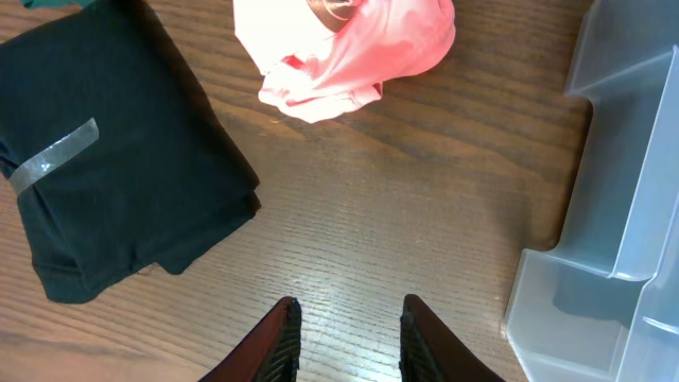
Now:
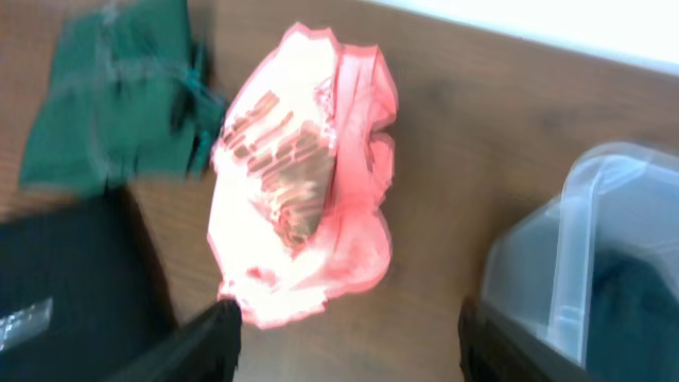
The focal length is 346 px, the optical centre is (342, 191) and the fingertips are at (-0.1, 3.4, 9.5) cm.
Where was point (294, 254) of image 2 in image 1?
[336, 30]
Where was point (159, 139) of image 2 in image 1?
out of view
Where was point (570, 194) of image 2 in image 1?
out of view
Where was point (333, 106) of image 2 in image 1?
out of view
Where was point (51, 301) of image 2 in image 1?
[94, 121]
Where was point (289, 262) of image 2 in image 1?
[332, 41]
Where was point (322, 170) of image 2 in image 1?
out of view
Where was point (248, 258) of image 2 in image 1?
[284, 46]
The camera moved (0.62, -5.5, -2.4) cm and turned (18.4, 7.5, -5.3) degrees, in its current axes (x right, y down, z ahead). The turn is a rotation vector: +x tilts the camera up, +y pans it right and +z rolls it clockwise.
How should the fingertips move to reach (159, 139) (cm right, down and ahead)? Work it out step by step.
In image 1: out of view, so can't triangulate
Depth by eye ≈ 25.1 cm
Right of the camera = (x - centre x) * depth / focal length = (159 - 342) * 25.1 / 346 = -13.3 cm
Down from the camera = (y - centre y) * depth / focal length = (139 - 191) * 25.1 / 346 = -3.8 cm
From the fingertips = (right, down, depth) - fingertips = (-13.3, -3.8, 25.1) - (-0.1, 3.4, 9.5) = (-13.2, -7.2, 15.6) cm
Between the fingers? no
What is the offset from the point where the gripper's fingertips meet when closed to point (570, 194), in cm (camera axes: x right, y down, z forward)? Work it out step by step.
In image 1: out of view, so can't triangulate
Depth by eye ≈ 16.6 cm
Right of the camera ≈ 11.1 cm
Down from the camera ≈ 0.2 cm
From the fingertips = (right, down, depth) - fingertips = (11.1, 0.2, 16.6) - (-0.1, 3.4, 9.5) = (11.2, -3.2, 7.1) cm
Between the fingers? no
